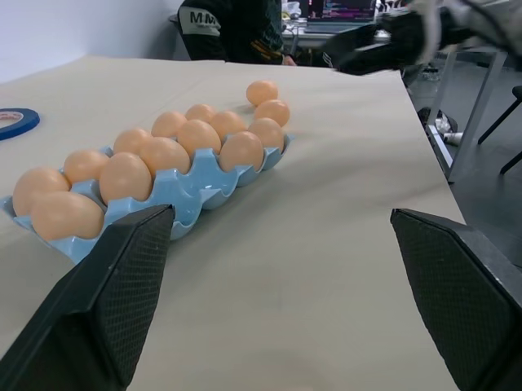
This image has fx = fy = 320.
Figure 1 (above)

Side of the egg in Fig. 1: left.
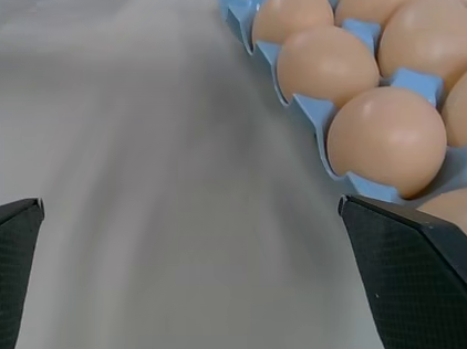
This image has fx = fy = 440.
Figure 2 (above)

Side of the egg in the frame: right.
